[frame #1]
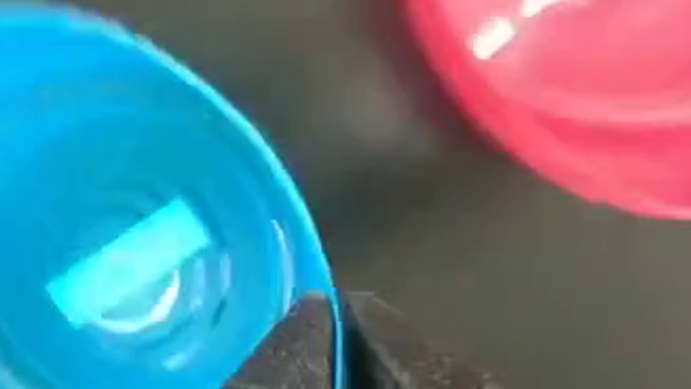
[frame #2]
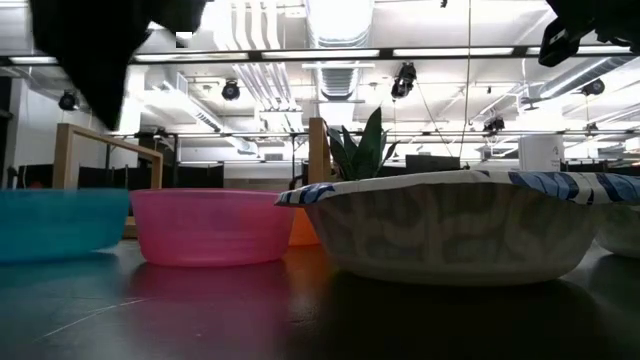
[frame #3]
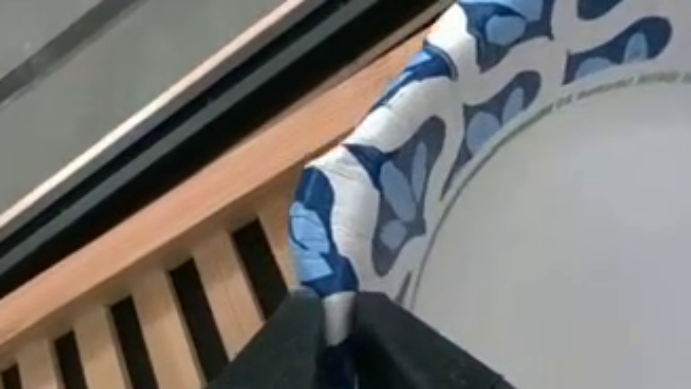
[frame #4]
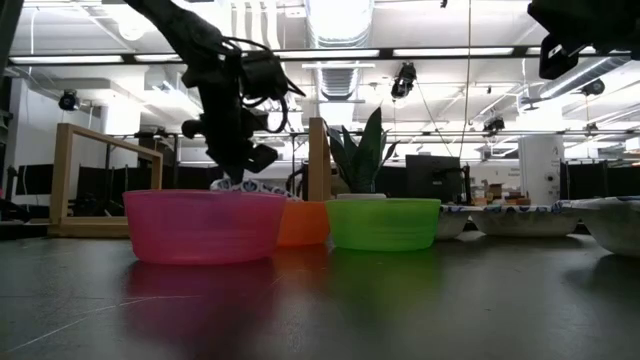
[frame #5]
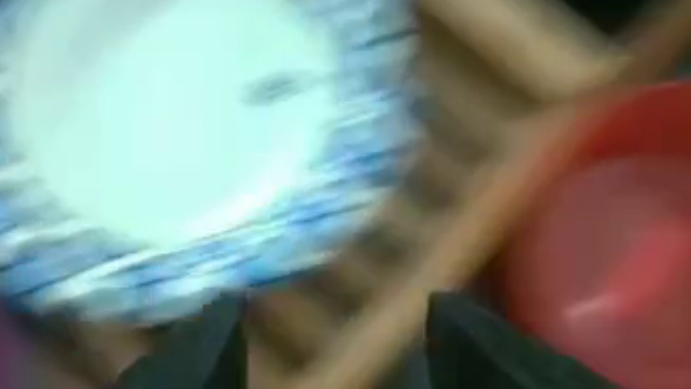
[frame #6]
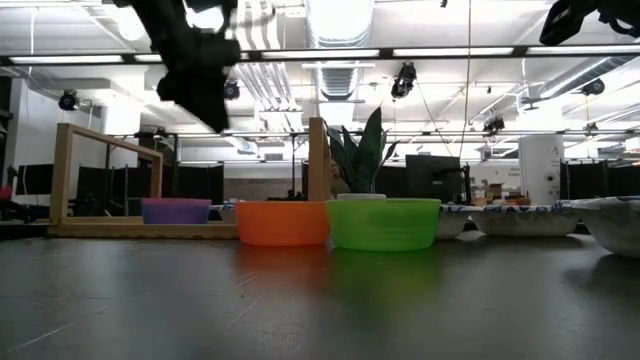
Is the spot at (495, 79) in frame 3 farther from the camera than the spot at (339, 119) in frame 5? No
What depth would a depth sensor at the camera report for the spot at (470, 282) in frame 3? About 14.8 cm
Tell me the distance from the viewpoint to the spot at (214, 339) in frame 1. About 17.1 cm
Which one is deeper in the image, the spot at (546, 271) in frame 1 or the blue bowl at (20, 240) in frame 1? The spot at (546, 271) in frame 1
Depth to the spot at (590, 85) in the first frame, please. About 17.7 cm
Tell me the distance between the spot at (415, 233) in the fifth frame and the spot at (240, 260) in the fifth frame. About 7.5 cm
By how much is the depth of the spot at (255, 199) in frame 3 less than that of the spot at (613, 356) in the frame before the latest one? 4.8 cm
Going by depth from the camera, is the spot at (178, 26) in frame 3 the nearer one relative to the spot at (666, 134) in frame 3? No
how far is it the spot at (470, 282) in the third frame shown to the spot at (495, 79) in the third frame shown About 4.2 cm
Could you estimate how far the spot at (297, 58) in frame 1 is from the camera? About 18.5 cm
